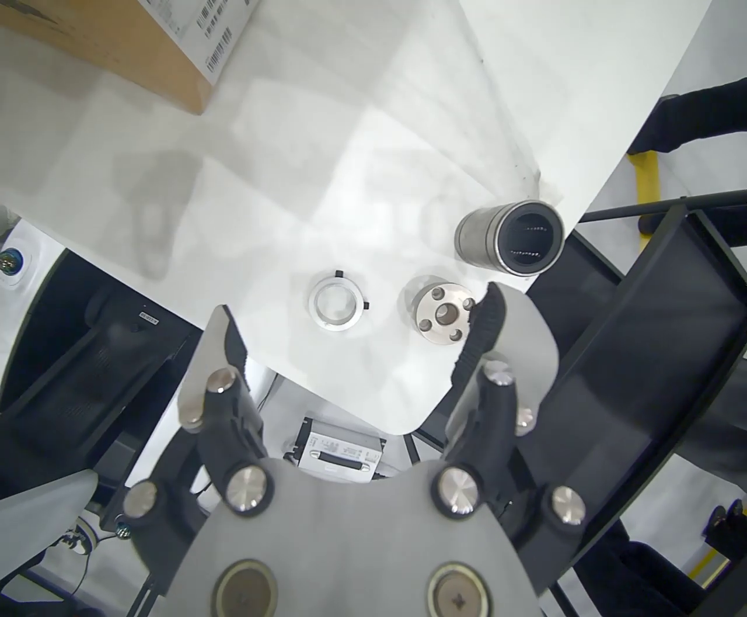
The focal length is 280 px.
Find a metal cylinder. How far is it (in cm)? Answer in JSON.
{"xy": [520, 238], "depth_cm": 21.9}
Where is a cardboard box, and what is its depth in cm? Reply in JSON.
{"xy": [172, 48], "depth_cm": 15.6}
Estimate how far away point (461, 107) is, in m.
0.228
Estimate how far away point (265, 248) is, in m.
0.246
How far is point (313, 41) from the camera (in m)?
0.213
